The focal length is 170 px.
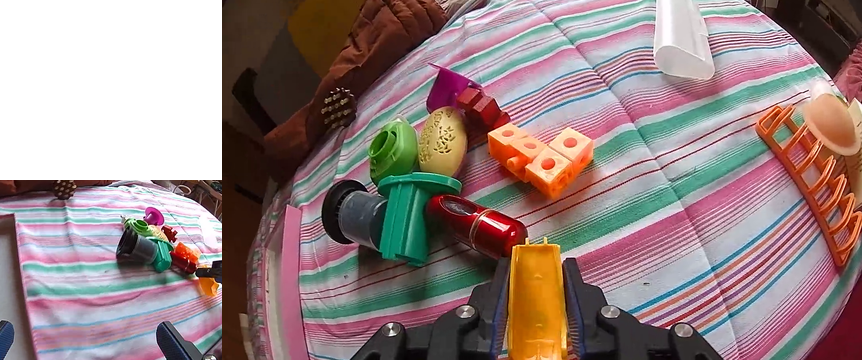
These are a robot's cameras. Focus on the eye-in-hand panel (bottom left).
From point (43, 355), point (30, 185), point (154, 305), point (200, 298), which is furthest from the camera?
point (30, 185)

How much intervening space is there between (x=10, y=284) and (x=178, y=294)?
0.275m

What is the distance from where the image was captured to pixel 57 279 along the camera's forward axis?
0.243 meters

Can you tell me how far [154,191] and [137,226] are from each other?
14.05 inches

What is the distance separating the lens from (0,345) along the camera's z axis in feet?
0.256

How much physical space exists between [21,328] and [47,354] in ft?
0.149

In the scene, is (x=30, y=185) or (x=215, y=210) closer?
(x=30, y=185)

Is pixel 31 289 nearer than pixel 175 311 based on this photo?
Yes

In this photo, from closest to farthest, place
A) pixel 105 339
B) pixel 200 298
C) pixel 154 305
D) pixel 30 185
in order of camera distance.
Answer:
1. pixel 105 339
2. pixel 154 305
3. pixel 200 298
4. pixel 30 185

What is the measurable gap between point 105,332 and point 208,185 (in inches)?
70.86

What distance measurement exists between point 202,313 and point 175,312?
66 mm

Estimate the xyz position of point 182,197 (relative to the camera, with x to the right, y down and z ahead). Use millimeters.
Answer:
(327, -317, 667)

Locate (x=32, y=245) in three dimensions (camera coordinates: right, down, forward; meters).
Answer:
(-0.134, -0.044, 0.270)

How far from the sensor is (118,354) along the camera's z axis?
194 millimetres

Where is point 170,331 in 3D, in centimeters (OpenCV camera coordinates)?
(3.8, 3.7, 9.7)

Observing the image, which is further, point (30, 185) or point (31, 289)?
point (30, 185)

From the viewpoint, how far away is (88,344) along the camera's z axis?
0.632 feet

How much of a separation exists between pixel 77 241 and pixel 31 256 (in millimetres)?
93

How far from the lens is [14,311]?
0.615 feet

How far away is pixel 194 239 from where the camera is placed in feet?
1.466

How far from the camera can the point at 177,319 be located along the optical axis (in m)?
0.254

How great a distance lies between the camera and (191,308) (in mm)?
278

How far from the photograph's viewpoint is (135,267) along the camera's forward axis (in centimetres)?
30.7
